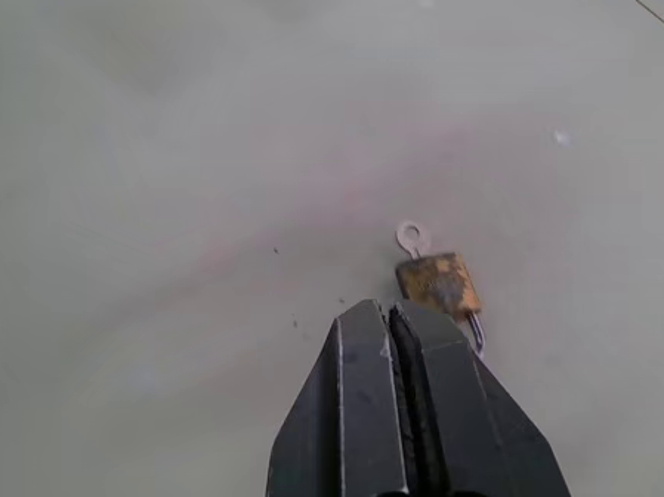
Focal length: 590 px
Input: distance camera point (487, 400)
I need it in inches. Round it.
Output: 3
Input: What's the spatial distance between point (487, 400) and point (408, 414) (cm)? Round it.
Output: 1
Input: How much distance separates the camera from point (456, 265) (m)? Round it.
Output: 0.21
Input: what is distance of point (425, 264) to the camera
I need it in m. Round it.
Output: 0.21
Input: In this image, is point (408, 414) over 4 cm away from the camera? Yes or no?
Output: yes
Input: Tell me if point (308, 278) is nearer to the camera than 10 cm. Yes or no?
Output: no
